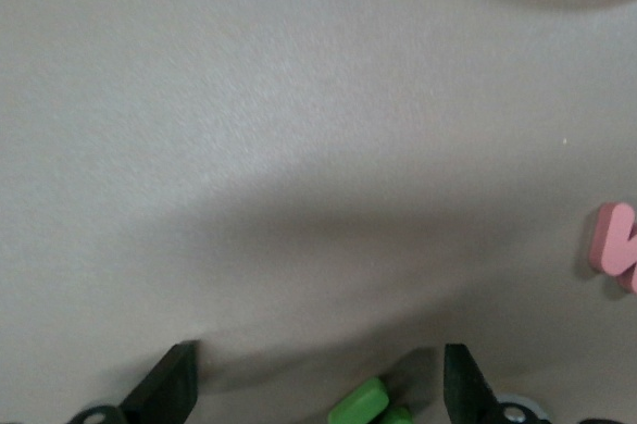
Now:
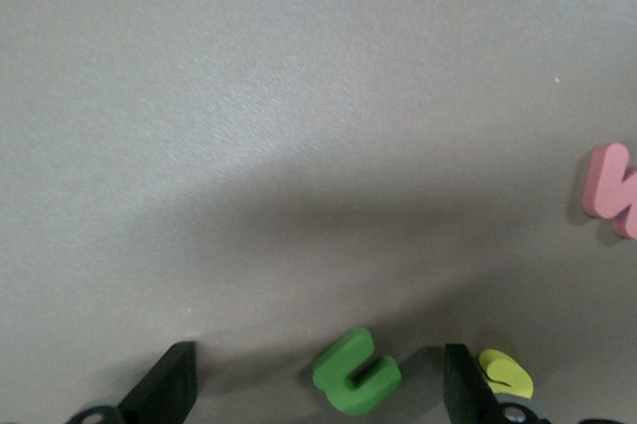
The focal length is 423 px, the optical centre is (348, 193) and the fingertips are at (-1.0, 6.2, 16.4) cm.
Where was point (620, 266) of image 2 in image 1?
[626, 320]
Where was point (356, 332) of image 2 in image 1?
[370, 384]
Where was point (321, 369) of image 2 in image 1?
[337, 421]
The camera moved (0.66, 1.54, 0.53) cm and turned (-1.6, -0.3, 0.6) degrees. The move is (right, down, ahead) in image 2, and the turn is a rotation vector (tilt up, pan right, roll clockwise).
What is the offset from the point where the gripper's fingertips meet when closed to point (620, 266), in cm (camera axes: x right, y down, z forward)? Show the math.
In image 1: (626, 320)
Lens distortion: small
Corrected for the turn = (626, 320) rotated by (1.6, 0.3, -0.6) degrees = (628, 305)
Shift in y = 305 - 266 = 39 px
Pixels from centre = 305 - 193 = 112 px
Depth = (focal length * move down - pixels from centre * move ahead) / shift = (423 * 1.54 - 112 * 0.53) / 39 = (651.42 - 59.36) / 39 = 592.06 / 39 = 15.2 cm
Right of the camera = (x - centre x) * depth / focal length = (620 - 348) * 15.2 / 423 = 9.8 cm
Down from the camera = (y - centre y) * depth / focal length = (266 - 193) * 15.2 / 423 = 2.6 cm
From the fingertips = (right, down, depth) - fingertips = (9.8, 2.6, 15.2) - (-1.0, 6.2, 16.4) = (10.8, -3.6, -1.2) cm
Would closing now pinch that exact spot? no
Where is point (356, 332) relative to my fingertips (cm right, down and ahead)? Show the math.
In image 1: (370, 384)
Lens distortion: small
Corrected for the turn = (370, 384) rotated by (1.6, 0.3, -0.6) degrees = (374, 370)
Shift in y = 370 - 332 = 38 px
Pixels from centre = 370 - 193 = 177 px
Depth = (focal length * move down - pixels from centre * move ahead) / shift = (423 * 1.54 - 177 * 0.53) / 38 = (651.42 - 93.81) / 38 = 557.61 / 38 = 14.7 cm
Right of the camera = (x - centre x) * depth / focal length = (356 - 348) * 14.7 / 423 = 0.3 cm
Down from the camera = (y - centre y) * depth / focal length = (332 - 193) * 14.7 / 423 = 4.8 cm
From the fingertips = (right, down, depth) - fingertips = (0.3, 4.8, 14.7) - (-1.0, 6.2, 16.4) = (1.3, -1.4, -1.7) cm
Would closing now pinch that exact spot? maybe
